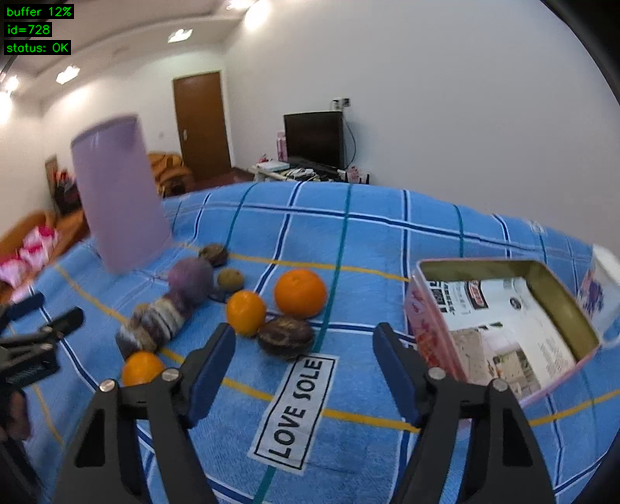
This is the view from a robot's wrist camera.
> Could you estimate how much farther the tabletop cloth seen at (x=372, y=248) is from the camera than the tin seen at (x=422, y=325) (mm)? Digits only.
108
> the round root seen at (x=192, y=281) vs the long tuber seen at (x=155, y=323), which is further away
round root
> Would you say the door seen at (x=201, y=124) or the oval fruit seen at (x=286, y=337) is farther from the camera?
door
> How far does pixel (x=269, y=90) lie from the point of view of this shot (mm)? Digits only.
2229
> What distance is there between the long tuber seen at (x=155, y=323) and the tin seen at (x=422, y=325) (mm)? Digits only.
222
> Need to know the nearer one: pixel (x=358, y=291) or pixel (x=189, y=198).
pixel (x=358, y=291)
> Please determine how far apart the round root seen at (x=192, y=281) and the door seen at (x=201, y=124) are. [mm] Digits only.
4491
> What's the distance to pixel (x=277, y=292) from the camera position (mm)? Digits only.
207
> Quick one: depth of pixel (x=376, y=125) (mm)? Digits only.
1325
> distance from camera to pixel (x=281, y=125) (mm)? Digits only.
2297
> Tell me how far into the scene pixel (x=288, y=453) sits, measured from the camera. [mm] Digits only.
111
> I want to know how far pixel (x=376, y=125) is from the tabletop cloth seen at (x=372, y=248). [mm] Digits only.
1444
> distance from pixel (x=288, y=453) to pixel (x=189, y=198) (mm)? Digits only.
418
